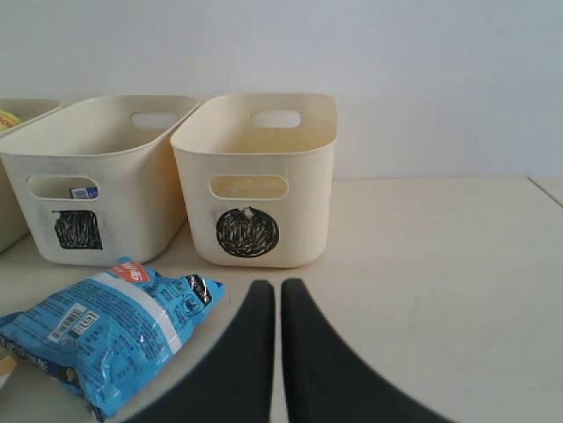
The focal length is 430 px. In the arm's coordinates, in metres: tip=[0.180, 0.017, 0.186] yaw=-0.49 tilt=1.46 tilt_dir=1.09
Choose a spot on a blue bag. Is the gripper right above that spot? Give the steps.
Blue bag: pixel (104, 334)
Going straight down, the gripper lands: below the picture
Offset right in the picture ≈ -0.134 m
Offset up in the picture ≈ 0.156 m
Picture right, in the arm's axes = (cos(yaw), sin(yaw)) = (cos(-0.49), sin(-0.49)) = (0.882, -0.471)
Picture up, in the arm's axes = (-sin(yaw), cos(yaw)) = (0.471, 0.882)
Move = offset right × picture right + offset up × picture up = -0.134 × (0.882, -0.471) + 0.156 × (0.471, 0.882) = (-0.045, 0.201) m
New position = tip + move = (0.180, 0.017) + (-0.045, 0.201) = (0.135, 0.218) m
Distance to move = √((-0.045)² + 0.201²) = 0.206 m
Lined up (within 0.02 m)? 0.206 ≥ 0.02, so no
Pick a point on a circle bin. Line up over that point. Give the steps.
Circle bin: pixel (266, 222)
Going straight down, the gripper lands: below the picture
Offset right in the picture ≈ -0.014 m
Offset up in the picture ≈ 0.298 m
Picture right, in the arm's axes = (cos(yaw), sin(yaw)) = (cos(-0.49), sin(-0.49)) = (0.882, -0.471)
Picture up, in the arm's axes = (-sin(yaw), cos(yaw)) = (0.471, 0.882)
Move = offset right × picture right + offset up × picture up = -0.014 × (0.882, -0.471) + 0.298 × (0.471, 0.882) = (0.128, 0.269) m
New position = tip + move = (0.180, 0.017) + (0.128, 0.269) = (0.308, 0.286) m
Distance to move = √(0.128² + 0.269²) = 0.298 m
Lined up before moving (within 0.02 m)? 0.298 ≥ 0.02, so no
